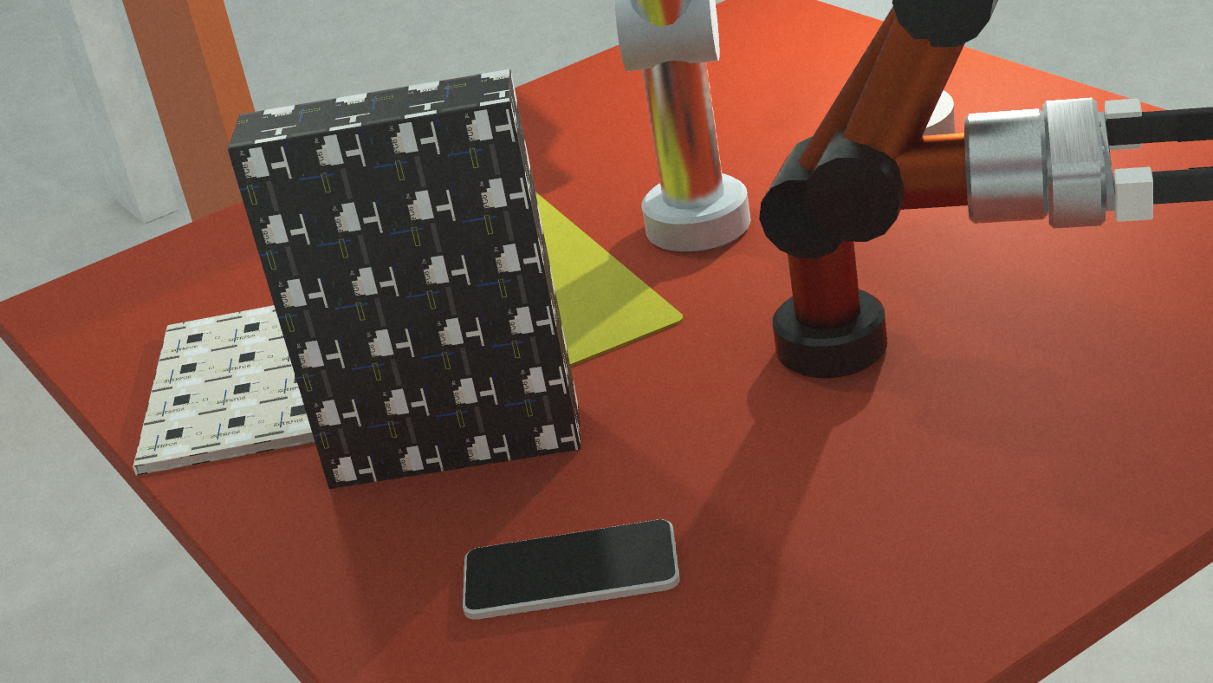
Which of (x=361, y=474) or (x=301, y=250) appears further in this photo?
(x=361, y=474)

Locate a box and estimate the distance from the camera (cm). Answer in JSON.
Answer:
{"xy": [411, 277], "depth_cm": 121.1}

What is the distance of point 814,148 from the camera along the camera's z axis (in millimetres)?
1244

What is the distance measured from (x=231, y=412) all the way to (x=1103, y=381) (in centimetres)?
67.2

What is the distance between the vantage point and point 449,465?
129.3cm

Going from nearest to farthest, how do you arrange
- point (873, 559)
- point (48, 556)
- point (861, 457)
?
point (873, 559)
point (861, 457)
point (48, 556)

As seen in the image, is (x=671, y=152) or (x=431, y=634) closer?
(x=431, y=634)

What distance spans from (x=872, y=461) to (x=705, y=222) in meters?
0.349

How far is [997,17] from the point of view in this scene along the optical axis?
407.3 centimetres

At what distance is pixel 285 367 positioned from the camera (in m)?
1.446

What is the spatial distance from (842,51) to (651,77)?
0.443 metres

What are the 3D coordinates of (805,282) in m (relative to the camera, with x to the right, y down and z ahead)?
(0.147, -0.043, 1.299)

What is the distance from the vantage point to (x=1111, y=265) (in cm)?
139.3

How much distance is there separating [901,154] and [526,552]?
0.369m

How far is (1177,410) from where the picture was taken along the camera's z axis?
47.89 inches

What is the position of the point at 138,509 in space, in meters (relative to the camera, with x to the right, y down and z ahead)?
(-0.775, 0.277, 2.899)

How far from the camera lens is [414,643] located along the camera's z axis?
113.4cm

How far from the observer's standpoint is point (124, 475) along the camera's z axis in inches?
54.94
